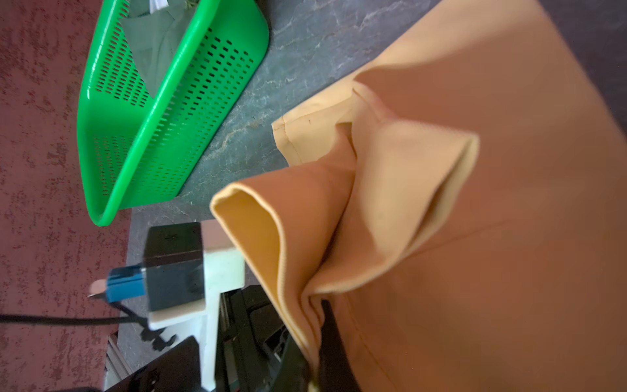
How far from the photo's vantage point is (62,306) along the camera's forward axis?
17.85 inches

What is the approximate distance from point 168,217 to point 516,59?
46.9 centimetres

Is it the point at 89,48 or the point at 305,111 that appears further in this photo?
the point at 89,48

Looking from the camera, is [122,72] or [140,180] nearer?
[140,180]

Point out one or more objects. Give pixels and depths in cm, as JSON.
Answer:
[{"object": "bright green perforated basket", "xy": [190, 119], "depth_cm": 26.1}]

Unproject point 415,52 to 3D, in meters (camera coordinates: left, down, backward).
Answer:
(-0.080, -0.098, -0.166)

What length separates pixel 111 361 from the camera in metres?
0.50

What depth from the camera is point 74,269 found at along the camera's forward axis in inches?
18.16

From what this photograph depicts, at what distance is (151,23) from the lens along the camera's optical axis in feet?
0.93

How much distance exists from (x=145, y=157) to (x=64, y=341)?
507mm

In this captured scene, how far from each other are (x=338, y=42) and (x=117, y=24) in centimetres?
36.0

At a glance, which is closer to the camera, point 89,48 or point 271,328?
point 271,328

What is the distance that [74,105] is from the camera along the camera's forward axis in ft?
1.41

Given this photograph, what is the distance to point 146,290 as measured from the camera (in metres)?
0.10

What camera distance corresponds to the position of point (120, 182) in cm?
25.1

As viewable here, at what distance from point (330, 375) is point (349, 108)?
179 millimetres

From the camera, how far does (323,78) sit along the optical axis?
0.22m

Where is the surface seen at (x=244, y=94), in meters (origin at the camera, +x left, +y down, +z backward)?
(0.086, -0.120, -0.290)
